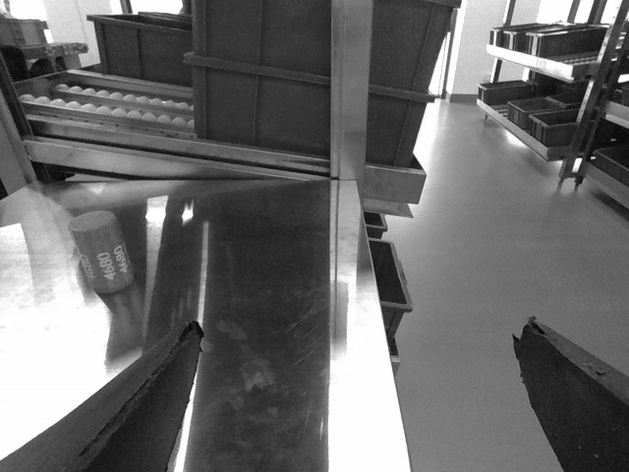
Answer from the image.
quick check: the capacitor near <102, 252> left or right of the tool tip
I'd say left.
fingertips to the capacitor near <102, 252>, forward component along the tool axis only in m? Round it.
Still 0.28 m.
